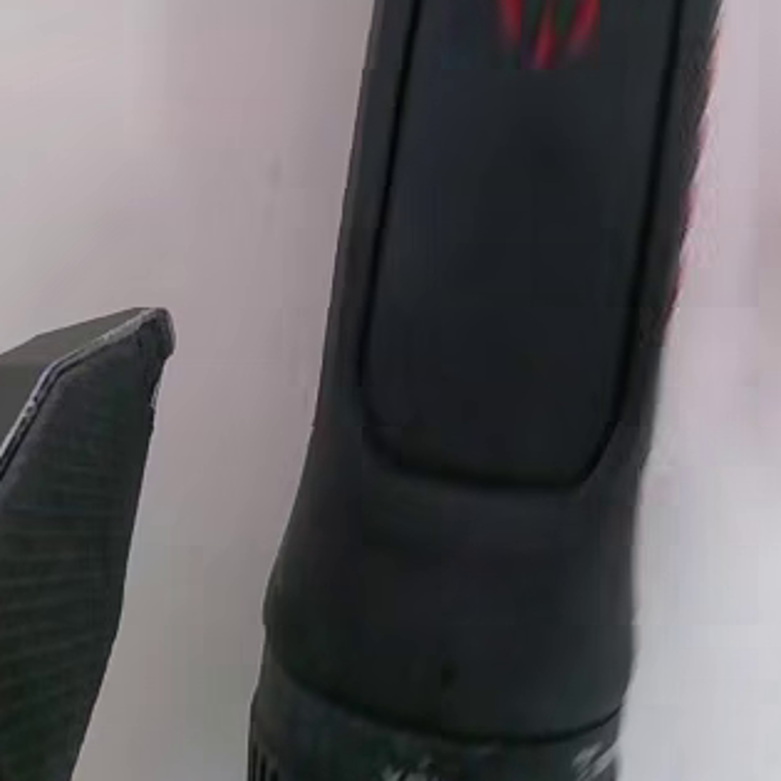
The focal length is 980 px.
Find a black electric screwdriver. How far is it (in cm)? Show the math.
Position in the image: (450, 608)
Opposite edges: (340, 245), (674, 290)
Span in the image = √((674 − 340)² + (290 − 245)²) = 337 px
Real span ≈ 3.2 cm
Depth = focal length × real span / span in the image = 980 × 3.2 / 337 = 9.3 cm
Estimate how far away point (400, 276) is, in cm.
9.0
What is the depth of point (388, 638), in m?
0.088
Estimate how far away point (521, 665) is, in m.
0.088
